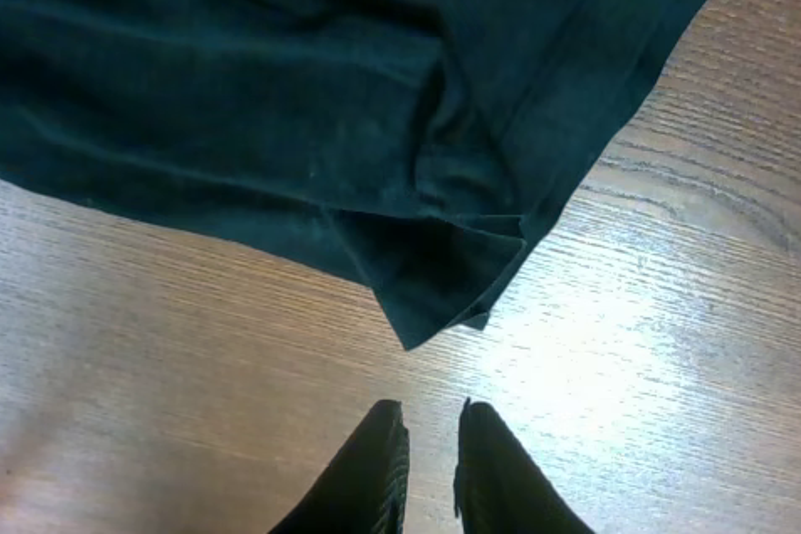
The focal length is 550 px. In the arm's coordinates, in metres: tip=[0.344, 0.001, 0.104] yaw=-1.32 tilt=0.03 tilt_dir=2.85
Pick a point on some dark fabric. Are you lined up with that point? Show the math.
Dark fabric: pixel (341, 98)
Going straight down, the gripper lands at: (438, 193)
Offset right in the picture ~ -0.033 m
Offset up in the picture ~ 0.032 m
Picture right, in the arm's axes = (cos(yaw), sin(yaw)) = (cos(-1.32), sin(-1.32)) = (0.248, -0.969)
Picture up, in the arm's axes = (-sin(yaw), cos(yaw)) = (0.969, 0.248)
Move = offset right * picture right + offset up * picture up = -0.033 * (0.248, -0.969) + 0.032 * (0.969, 0.248) = (0.023, 0.040) m
Goal = tip + move = (0.344, 0.001) + (0.023, 0.040) = (0.367, 0.041) m
Distance to move = sqrt(0.023**2 + 0.040**2) = 0.046 m
Lined up (within 0.02 m)? 0.046 >= 0.02, so no
